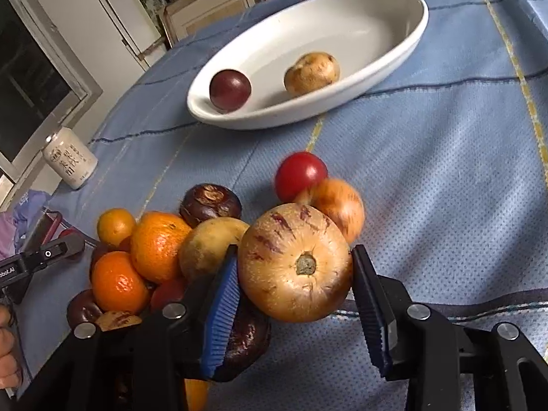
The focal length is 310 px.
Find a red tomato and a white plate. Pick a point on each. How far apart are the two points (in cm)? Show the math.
Red tomato: at (300, 171), depth ≈ 17.2 cm
White plate: at (372, 28), depth ≈ 30.4 cm
Gap in the image plane ≈ 17.6 cm
Depth gap = 30.4 − 17.2 = 13.2 cm
Straight-line distance = √(gap in the image plane² + depth gap²) = √(17.6² + 13.2²) = 22.0 cm
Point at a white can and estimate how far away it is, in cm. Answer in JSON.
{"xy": [65, 152], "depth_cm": 35.6}
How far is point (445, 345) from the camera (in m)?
0.06
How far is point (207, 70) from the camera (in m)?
0.34
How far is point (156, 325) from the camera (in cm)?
7.0
